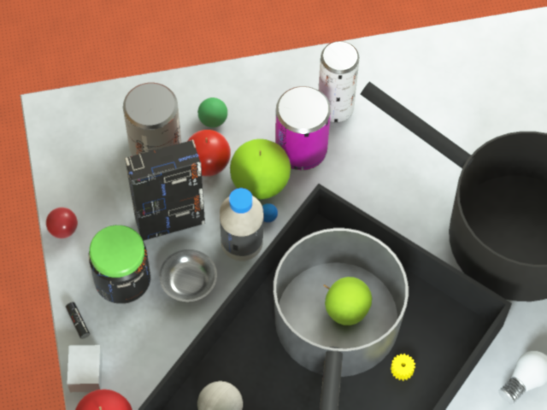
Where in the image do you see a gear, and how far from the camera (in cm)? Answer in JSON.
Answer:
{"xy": [402, 366], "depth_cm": 183.5}

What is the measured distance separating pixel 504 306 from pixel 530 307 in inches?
3.73

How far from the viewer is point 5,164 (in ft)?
9.273

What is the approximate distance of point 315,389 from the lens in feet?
5.976

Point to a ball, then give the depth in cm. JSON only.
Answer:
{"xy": [269, 213], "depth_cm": 191.6}

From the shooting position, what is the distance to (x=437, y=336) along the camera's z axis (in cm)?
185.7

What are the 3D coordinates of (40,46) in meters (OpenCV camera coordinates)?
(-0.488, -0.332, 2.959)

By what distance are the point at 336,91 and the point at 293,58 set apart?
0.151 m

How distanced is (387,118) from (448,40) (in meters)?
0.164

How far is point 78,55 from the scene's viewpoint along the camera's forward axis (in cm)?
294.9

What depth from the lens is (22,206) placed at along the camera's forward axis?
2.783 metres

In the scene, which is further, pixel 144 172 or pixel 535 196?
pixel 535 196

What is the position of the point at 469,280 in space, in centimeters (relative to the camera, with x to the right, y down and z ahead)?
(25.2, 9.7, 181.6)

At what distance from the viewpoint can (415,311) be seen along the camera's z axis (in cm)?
187.4

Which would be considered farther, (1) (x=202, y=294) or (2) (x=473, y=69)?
(2) (x=473, y=69)

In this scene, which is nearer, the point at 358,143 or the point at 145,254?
the point at 145,254

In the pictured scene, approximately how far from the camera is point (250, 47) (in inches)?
116.64

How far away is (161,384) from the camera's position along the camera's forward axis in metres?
1.746

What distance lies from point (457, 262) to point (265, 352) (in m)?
0.290
